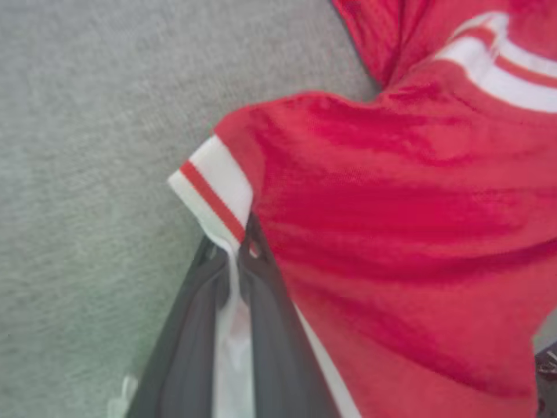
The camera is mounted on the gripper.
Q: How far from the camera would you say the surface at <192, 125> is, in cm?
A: Around 9.7 cm
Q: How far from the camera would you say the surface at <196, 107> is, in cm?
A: Around 9.7 cm
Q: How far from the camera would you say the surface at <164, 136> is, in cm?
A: Around 9.5 cm
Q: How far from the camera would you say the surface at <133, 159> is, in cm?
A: Around 9.3 cm
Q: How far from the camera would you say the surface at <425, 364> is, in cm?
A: Around 11.8 cm
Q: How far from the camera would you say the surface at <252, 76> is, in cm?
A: Around 10.1 cm
